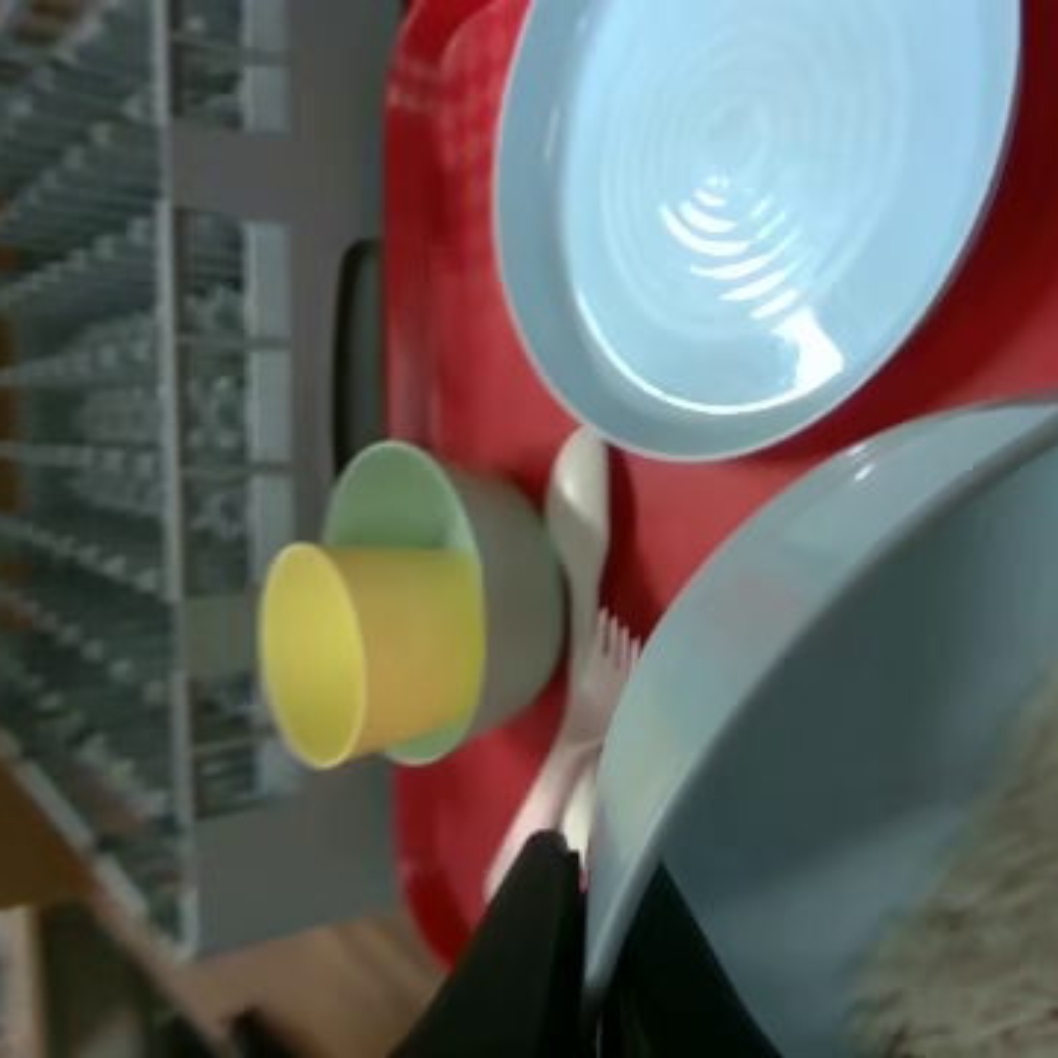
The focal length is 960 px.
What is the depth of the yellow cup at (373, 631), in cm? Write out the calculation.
Physical size: about 6.5 cm
Endpoints: (373, 548), (373, 750)
Size in the image = 750 - 548 = 202 px
Distance = focal length * physical size / size in the image = 960 * 6.5 / 202 = 30.9 cm
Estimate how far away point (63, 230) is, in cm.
63.8
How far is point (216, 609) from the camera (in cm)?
39.1
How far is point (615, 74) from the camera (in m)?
0.310
